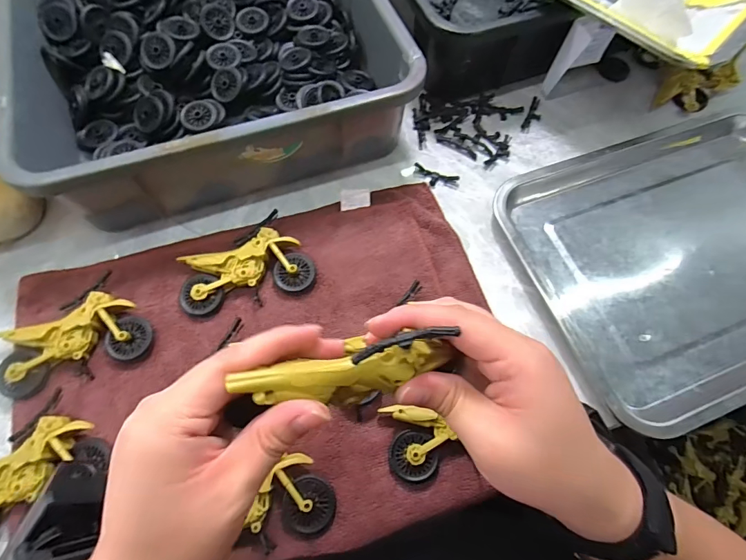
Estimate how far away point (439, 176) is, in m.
0.43
